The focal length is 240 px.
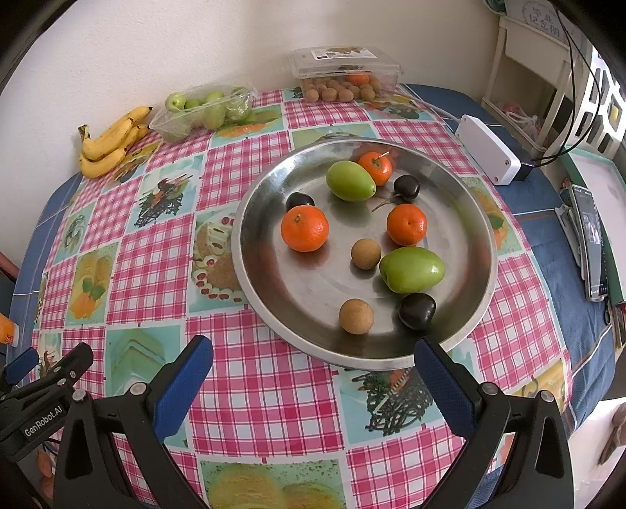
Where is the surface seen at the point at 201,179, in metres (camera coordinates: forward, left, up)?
(0.277, 0.145, 0.117)

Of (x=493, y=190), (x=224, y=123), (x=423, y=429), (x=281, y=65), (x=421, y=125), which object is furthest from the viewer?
(x=281, y=65)

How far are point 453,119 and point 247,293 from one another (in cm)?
39.8

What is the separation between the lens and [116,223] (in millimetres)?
265

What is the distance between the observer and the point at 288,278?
0.205 metres

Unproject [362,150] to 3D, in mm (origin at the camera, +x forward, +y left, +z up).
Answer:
(241, -56, 132)

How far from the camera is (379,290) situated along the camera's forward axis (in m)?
0.195

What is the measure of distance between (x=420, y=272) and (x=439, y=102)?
425 mm

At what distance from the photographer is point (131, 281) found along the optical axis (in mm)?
219

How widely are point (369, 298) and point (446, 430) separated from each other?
130 millimetres

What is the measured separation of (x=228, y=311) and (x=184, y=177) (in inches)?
8.44

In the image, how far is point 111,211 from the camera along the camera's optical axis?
28.0 cm

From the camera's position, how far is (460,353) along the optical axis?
0.533 ft

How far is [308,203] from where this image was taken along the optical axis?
219 mm

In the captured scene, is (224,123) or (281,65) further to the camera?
(281,65)

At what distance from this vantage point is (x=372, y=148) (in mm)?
239

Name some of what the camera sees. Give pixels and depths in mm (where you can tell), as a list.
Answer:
- round metal plate (273, 282): 196 mm
- white plastic box (487, 155): 237 mm
- phone (592, 243)
- white shelf (527, 78)

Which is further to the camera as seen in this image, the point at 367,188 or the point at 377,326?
the point at 367,188
